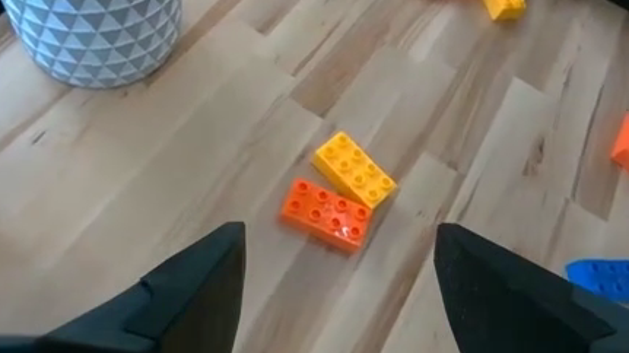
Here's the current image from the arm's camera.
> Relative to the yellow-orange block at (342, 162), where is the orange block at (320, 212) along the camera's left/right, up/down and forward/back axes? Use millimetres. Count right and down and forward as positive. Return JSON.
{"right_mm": -18, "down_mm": 37, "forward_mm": -23}
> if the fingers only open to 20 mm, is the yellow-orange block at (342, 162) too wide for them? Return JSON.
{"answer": true}
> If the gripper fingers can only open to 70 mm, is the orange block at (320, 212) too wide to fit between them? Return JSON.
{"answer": false}
